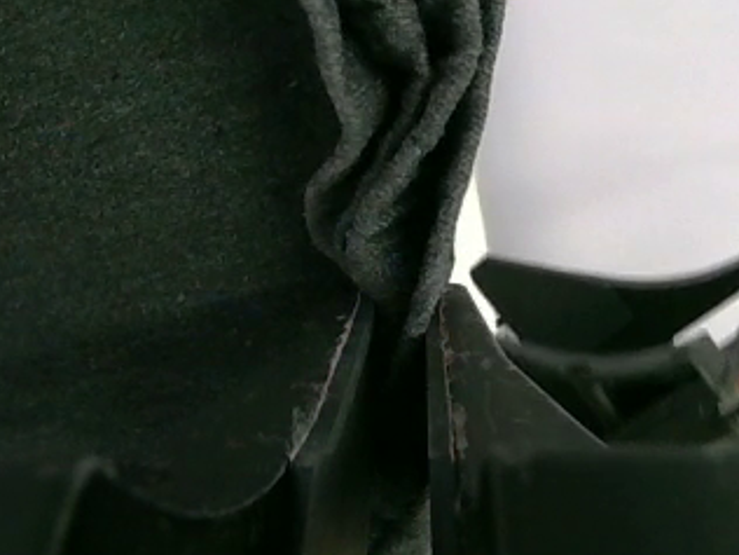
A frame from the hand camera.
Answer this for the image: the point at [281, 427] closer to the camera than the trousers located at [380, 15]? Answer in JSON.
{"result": true}

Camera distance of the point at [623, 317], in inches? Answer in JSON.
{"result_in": 15.4}

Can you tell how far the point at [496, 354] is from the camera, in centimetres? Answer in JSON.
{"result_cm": 10.8}

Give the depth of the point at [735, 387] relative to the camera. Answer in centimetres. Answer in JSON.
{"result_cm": 28.2}

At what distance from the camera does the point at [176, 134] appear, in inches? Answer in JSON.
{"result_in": 5.5}

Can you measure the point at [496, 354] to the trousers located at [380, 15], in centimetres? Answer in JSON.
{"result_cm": 4.8}

